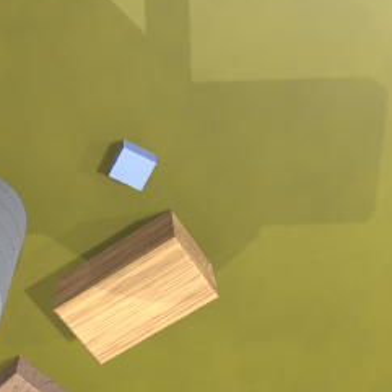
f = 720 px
the block near (132, 165) z-depth (centimeters) = 41
point (30, 283) distance from viewpoint (centimeters) = 45
3D dist the block near (132, 165) to point (23, 83) (centimeters) = 8
point (23, 83) camera distance (centimeters) = 40
